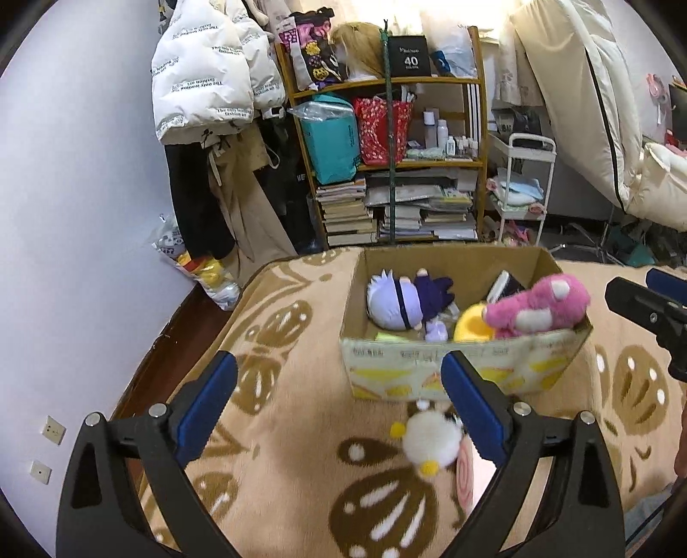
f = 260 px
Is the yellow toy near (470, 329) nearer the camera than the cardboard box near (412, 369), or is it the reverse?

the cardboard box

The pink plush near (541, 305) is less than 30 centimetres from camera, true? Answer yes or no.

yes

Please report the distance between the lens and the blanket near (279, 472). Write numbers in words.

twenty-two centimetres

